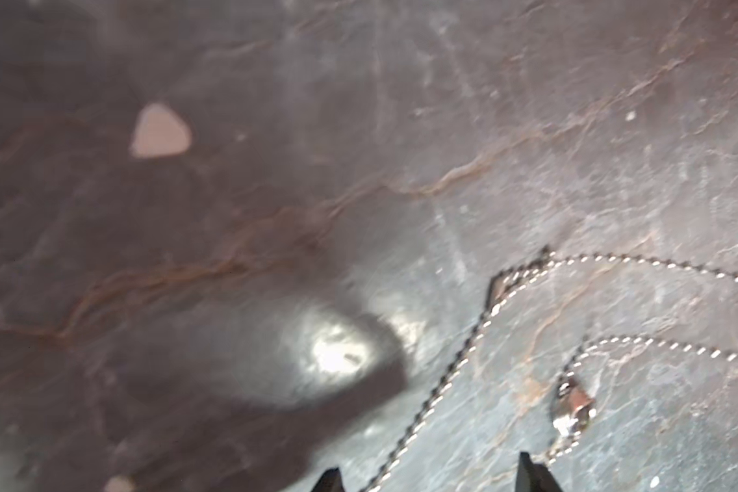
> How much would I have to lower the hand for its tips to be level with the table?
2.2 cm
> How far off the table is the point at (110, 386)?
0.0 cm
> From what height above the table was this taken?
9.2 cm
